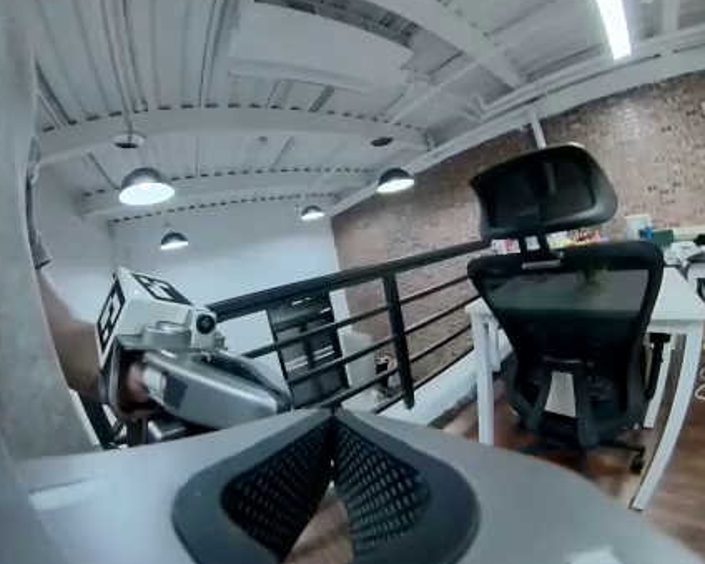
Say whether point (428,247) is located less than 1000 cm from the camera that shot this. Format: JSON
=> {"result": true}
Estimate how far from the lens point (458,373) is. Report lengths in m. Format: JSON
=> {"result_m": 1.571}
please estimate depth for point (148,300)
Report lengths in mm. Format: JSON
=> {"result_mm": 167}
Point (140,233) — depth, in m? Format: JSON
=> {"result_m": 4.375}
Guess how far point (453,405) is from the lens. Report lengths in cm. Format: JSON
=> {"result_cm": 144.3}
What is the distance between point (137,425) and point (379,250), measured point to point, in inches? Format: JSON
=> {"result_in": 225.9}
